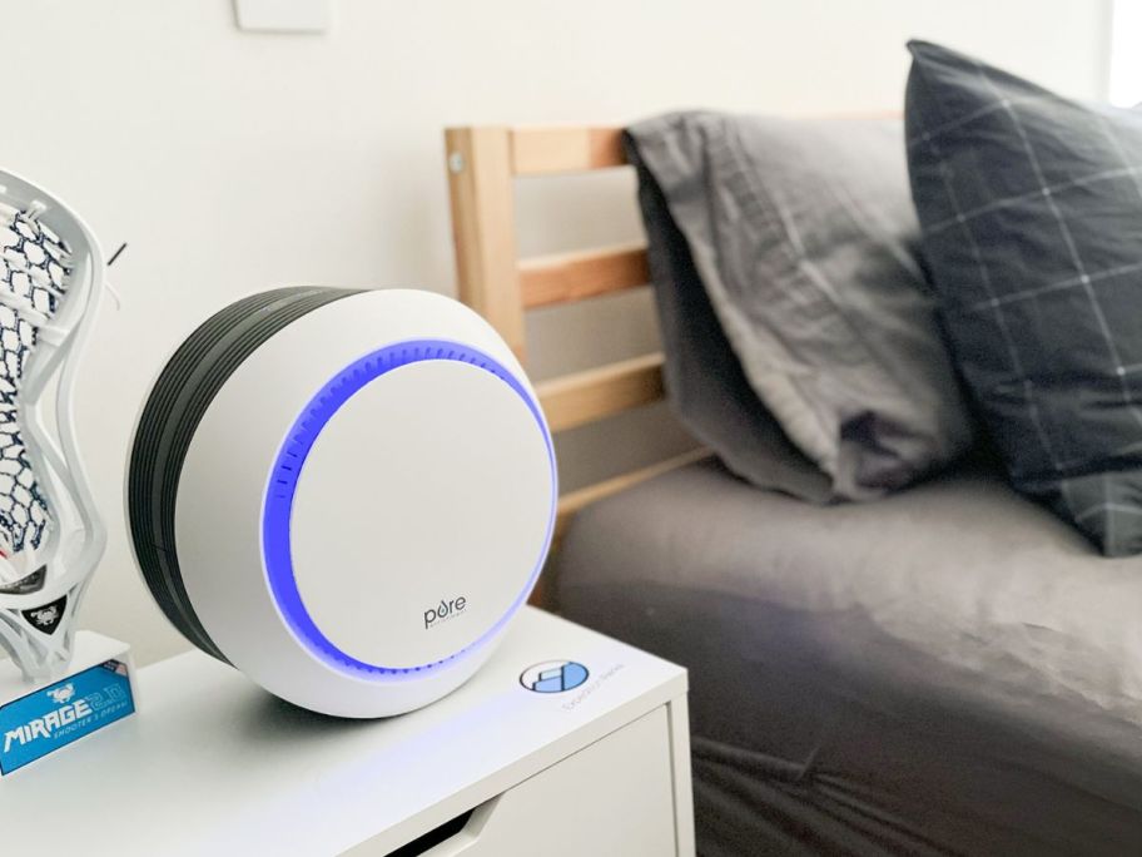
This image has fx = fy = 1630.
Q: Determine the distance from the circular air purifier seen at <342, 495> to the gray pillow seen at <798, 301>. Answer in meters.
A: distance from the circular air purifier seen at <342, 495> to the gray pillow seen at <798, 301> is roughly 0.560 m
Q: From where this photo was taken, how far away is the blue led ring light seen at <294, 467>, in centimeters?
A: The z-distance from the camera to the blue led ring light seen at <294, 467> is 105.6 cm.
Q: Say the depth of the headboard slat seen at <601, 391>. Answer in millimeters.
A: Relative to the camera, the headboard slat seen at <601, 391> sits at a depth of 1570 mm.
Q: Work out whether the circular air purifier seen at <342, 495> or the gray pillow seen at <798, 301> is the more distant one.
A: Seen from the camera, of the circular air purifier seen at <342, 495> and the gray pillow seen at <798, 301> the further one is the gray pillow.
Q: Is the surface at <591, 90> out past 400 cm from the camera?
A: Nope
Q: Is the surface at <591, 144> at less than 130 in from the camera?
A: Yep
